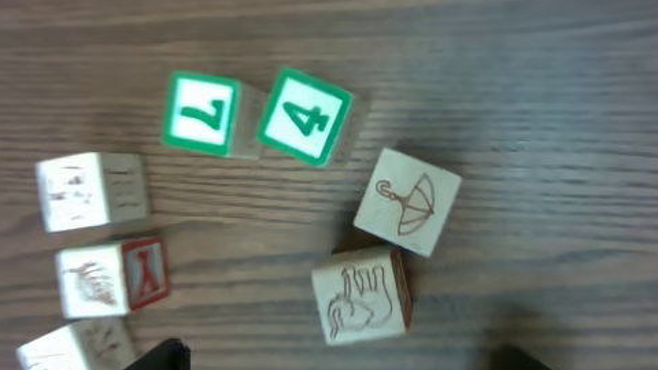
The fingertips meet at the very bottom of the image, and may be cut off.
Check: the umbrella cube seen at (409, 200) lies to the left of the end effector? no
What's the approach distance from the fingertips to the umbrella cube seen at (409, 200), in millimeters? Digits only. 69
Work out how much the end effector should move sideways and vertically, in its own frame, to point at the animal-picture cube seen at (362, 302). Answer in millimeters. right 4, then down 28
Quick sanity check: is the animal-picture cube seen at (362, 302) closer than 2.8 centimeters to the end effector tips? no
